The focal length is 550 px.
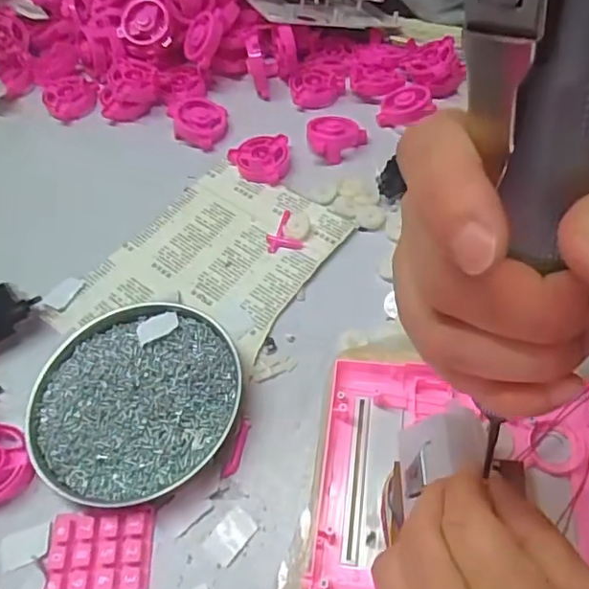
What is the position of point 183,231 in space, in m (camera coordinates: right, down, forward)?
(-0.092, -0.053, 0.467)

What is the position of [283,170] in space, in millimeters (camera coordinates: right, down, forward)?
(-9, -110, 485)

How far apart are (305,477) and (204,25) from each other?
0.43 metres

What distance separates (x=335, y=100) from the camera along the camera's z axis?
1.771ft

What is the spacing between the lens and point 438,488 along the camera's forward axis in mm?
231

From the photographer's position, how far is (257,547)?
335 mm

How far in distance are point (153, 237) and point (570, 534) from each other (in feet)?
1.20

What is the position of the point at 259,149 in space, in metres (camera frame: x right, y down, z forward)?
(-0.031, -0.130, 0.493)

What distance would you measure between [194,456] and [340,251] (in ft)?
0.62

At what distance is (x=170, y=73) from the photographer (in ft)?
1.84

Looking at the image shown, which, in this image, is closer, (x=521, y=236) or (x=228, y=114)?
(x=521, y=236)

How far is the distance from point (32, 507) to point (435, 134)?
35.0cm

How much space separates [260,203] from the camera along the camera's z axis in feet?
1.56

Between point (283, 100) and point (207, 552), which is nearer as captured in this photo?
point (207, 552)

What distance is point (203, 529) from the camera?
1.126ft

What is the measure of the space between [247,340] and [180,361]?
0.05m

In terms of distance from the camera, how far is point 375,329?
1.312ft

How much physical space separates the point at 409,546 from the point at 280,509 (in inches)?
5.59

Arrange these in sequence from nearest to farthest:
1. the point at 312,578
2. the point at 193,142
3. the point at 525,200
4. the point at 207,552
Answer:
1. the point at 525,200
2. the point at 312,578
3. the point at 207,552
4. the point at 193,142

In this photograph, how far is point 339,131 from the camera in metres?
0.49

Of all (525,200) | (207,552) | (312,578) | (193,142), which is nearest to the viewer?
(525,200)

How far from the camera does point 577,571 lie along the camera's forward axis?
7.94 inches
